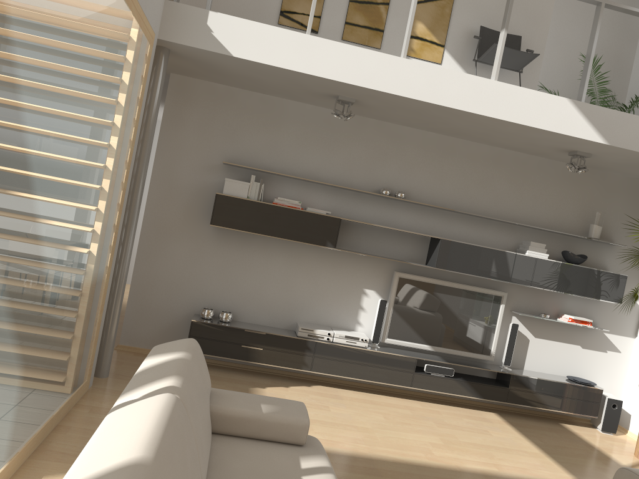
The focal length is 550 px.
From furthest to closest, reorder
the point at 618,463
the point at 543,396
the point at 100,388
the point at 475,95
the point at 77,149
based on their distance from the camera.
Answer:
the point at 543,396 > the point at 618,463 > the point at 475,95 > the point at 100,388 > the point at 77,149

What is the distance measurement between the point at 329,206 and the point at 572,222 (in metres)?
2.62

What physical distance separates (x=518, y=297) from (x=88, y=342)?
421 cm

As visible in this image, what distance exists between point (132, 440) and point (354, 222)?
13.6 feet

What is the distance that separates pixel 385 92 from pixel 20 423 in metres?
3.37

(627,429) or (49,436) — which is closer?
(49,436)

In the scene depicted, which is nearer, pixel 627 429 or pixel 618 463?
pixel 618 463

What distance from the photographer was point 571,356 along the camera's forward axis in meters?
5.97

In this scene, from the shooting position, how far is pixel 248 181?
5426 millimetres

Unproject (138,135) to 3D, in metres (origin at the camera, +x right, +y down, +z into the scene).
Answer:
(-1.37, -0.79, 4.20)

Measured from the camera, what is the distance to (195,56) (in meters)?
4.50

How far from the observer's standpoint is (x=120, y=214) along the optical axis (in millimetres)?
4110

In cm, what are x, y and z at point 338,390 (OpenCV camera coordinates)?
(19, 148, 540)

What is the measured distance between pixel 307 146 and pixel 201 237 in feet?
4.52

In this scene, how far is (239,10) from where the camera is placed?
5.33 m

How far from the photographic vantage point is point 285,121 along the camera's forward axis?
5442 millimetres

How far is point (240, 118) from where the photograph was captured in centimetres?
538

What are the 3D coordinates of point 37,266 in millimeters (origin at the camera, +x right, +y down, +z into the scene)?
(-1325, 125, 2603)

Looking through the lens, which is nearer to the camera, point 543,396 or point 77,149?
point 77,149

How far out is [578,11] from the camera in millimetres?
6933

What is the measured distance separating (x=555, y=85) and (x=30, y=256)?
6.48 metres

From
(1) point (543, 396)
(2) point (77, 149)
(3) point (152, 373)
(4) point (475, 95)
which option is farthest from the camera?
(1) point (543, 396)

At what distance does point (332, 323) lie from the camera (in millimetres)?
5606
